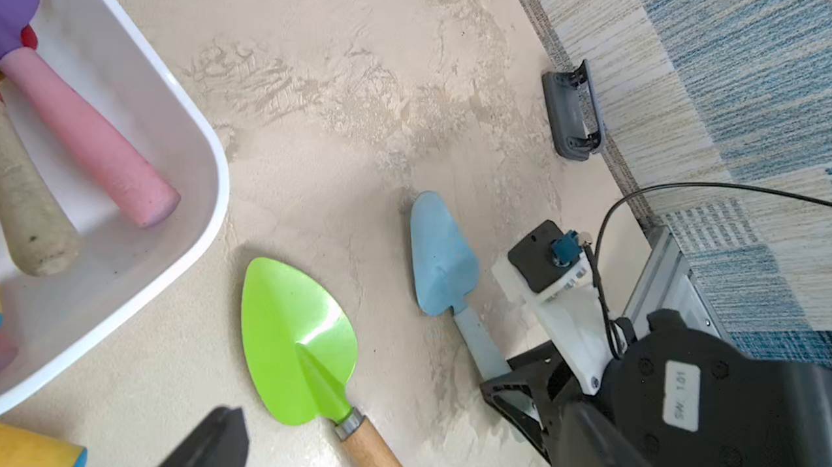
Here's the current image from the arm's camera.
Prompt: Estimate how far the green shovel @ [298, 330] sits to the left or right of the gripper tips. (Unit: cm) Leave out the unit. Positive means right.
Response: -6.9

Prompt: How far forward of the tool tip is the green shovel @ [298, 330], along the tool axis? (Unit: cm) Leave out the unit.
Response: 14.9

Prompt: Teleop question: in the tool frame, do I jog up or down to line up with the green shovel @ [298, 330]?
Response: down

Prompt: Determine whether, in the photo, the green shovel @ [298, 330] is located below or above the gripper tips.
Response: above

